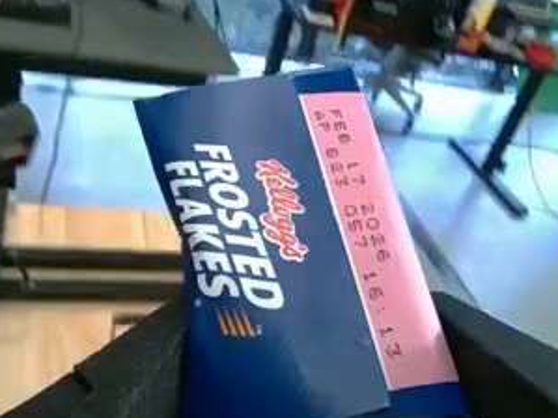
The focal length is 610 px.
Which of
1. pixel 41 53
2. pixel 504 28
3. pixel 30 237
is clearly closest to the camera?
pixel 30 237

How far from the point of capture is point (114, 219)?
0.826 m

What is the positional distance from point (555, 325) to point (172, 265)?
205.6 centimetres

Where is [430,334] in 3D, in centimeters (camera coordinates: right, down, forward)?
(2.2, 1.8, 8.8)

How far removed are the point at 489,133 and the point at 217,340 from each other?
403.6 centimetres

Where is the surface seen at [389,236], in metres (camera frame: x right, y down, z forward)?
(0.017, 0.004, 0.095)

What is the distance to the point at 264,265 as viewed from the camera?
0.296 ft

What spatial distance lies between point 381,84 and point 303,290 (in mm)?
3689

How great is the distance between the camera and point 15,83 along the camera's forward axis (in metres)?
0.909

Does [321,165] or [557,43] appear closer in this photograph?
[321,165]

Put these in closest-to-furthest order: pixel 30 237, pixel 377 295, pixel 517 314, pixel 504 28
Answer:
pixel 377 295 < pixel 30 237 < pixel 517 314 < pixel 504 28

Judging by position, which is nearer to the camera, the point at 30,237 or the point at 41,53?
the point at 30,237

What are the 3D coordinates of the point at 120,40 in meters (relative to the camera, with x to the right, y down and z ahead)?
(-0.266, -0.282, 1.003)

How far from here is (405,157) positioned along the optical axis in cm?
334.3

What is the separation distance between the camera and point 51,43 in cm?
91.7

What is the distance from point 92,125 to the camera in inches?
103.70

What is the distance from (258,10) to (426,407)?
12.753 feet

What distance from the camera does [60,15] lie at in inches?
38.22

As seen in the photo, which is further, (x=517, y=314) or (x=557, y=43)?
(x=557, y=43)

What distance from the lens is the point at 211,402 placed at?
83 millimetres

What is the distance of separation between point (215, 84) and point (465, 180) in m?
3.355

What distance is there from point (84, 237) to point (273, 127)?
718 millimetres

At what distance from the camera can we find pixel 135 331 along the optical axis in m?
0.088
